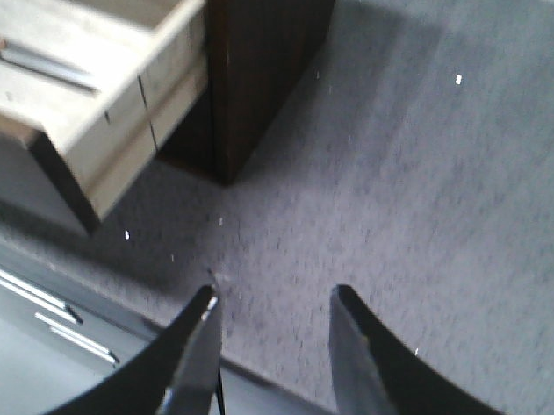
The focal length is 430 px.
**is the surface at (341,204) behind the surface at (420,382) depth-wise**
yep

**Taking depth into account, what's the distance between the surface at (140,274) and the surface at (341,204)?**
17.4cm

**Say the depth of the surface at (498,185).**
39.8cm

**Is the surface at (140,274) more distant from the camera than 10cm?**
yep

